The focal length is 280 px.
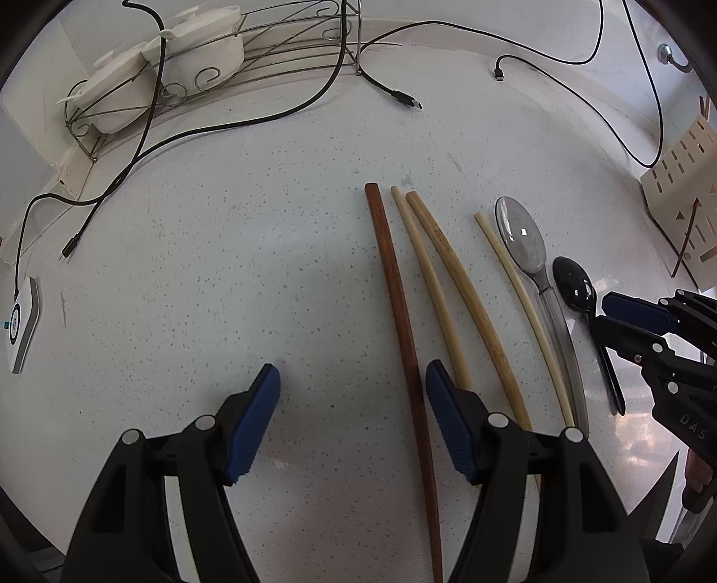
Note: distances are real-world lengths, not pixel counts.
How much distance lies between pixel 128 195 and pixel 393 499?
27.7 cm

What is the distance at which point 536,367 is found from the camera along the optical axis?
0.13 meters

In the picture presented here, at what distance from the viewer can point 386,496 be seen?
10.9 centimetres

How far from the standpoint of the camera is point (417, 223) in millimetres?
148

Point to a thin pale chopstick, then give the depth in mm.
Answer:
[516,278], 137 mm

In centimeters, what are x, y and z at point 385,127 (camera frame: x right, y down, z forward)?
(2.2, -12.7, 17.2)

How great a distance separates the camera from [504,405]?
12.1 cm

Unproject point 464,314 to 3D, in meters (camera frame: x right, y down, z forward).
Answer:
(0.056, 0.007, 0.134)

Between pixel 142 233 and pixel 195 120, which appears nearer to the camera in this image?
pixel 142 233

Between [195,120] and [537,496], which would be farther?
[195,120]

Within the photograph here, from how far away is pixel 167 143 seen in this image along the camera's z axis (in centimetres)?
17.0

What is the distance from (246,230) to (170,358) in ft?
0.28

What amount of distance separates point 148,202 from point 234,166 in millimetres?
74

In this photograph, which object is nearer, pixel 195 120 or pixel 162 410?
pixel 162 410

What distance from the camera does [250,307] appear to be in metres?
0.13

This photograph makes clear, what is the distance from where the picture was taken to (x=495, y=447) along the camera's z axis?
0.214ft

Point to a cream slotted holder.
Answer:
(681,193)

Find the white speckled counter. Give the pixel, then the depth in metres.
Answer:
(224, 251), 0.142 metres

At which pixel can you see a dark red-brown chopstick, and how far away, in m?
(397, 287), 0.135 m

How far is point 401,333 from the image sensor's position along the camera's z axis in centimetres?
12.9
